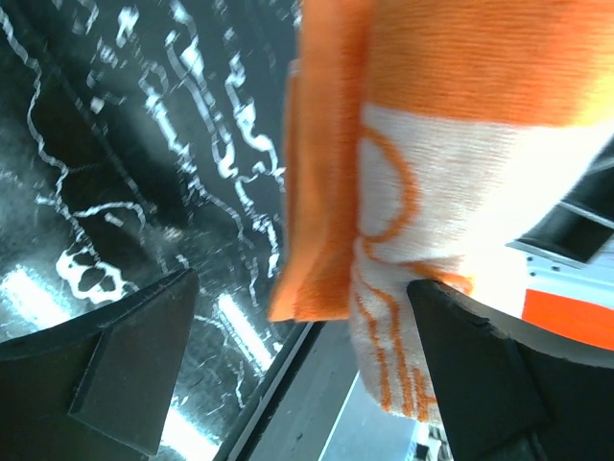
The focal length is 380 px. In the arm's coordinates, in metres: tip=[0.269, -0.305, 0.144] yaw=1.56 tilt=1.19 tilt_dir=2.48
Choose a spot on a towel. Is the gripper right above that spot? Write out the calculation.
Towel: at (432, 144)
Spot straight below the gripper: (118, 260)
Gap right in the picture ~ -0.015 m (measured in the arm's xy plane; from this camera angle, the point appears right of the landing spot)
Gap up in the picture ~ 0.047 m
Picture right, in the arm's axes = (cos(yaw), sin(yaw)) = (cos(1.56), sin(1.56)) = (0.011, 1.000)
Picture up, in the arm's axes = (-sin(yaw), cos(yaw)) = (-1.000, 0.011)
Move = gap right * picture right + gap up * picture up = -0.015 * (0.011, 1.000) + 0.047 * (-1.000, 0.011) = (-0.047, -0.014) m
Goal = tip + move = (0.269, -0.305) + (-0.047, -0.014) = (0.222, -0.319) m
Length of the move = sqrt((-0.047)**2 + (-0.014)**2) = 0.049 m
Lined up (within 0.02 m)? 0.049 >= 0.02, so no
